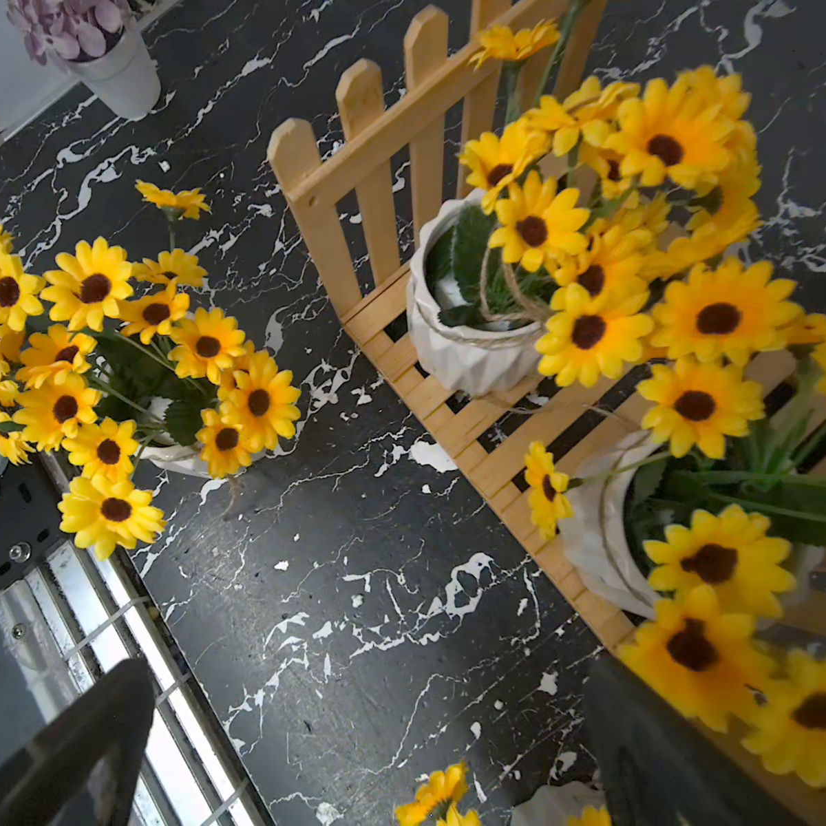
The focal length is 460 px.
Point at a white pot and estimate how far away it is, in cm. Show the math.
Pixel: (120, 76)
Edges: (96, 95), (151, 60)
Size in the image = √((151 - 96)² + (95 - 60)²) = 65 px
True size ≈ 5.3 cm
Depth = focal length × true size / size in the image = 460 × 5.3 / 65 = 37.5 cm
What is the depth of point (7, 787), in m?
0.060
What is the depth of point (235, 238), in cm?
37.6
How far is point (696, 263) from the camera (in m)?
0.160
